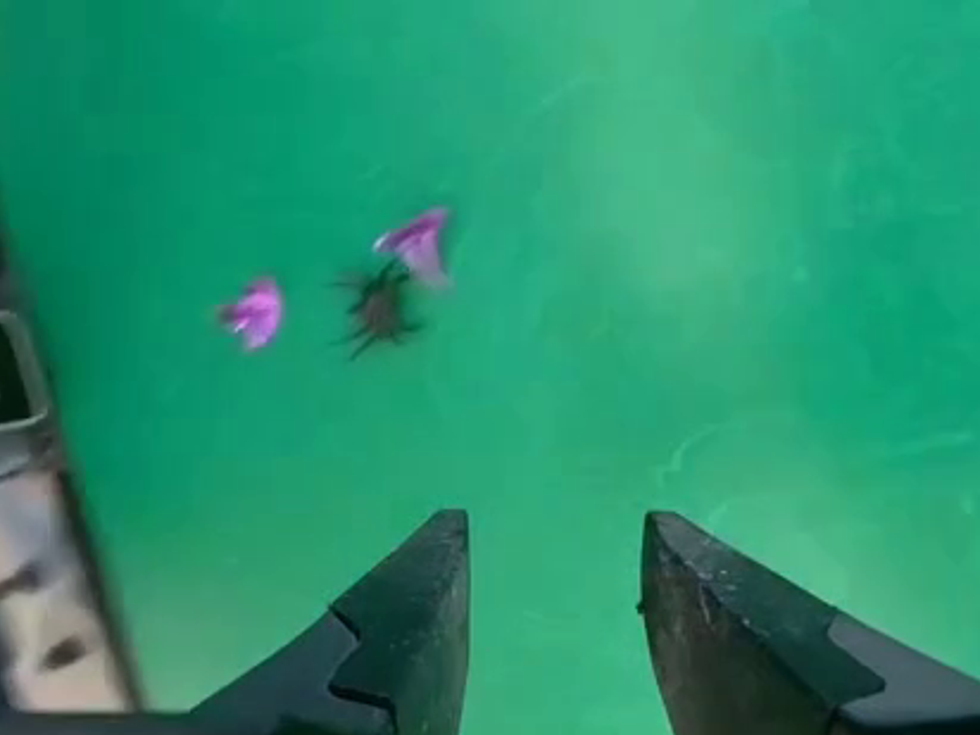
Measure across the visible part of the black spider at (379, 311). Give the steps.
Actual size: about 2.1 cm
Opposite edges: (372, 274), (385, 342)
Size in the image = sqrt((385 - 372)^2 + (342 - 274)^2) = 69 px
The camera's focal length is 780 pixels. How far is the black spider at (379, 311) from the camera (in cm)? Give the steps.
Depth = focal length * actual size / size in the image = 780 * 2.1 / 69 = 23.7 cm
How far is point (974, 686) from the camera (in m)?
0.063
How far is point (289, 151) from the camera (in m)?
0.243
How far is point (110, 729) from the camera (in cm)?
3.6
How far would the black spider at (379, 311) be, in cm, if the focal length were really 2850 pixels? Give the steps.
Depth = focal length * actual size / size in the image = 2850 * 2.1 / 69 = 86.7 cm
